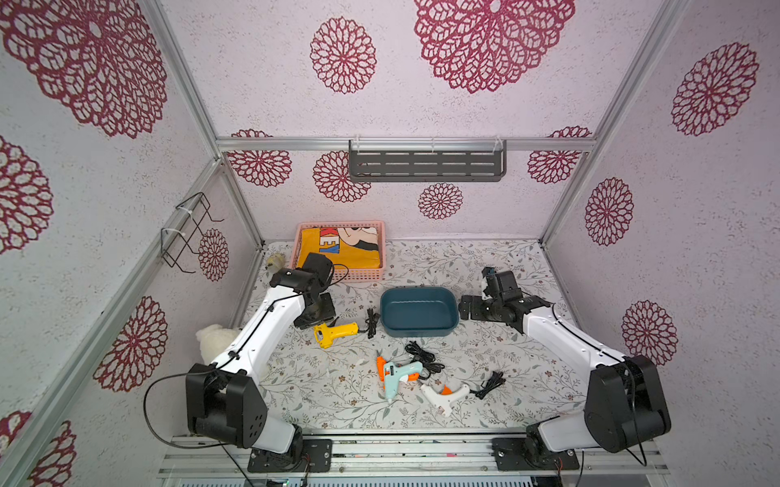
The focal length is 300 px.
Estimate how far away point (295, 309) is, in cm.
55.5
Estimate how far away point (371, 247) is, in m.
1.121
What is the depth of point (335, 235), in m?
1.152
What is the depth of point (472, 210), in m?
1.192
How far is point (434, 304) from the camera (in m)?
1.045
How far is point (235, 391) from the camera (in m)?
0.410
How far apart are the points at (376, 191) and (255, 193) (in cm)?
44.5
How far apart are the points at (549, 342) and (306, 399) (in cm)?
64.1
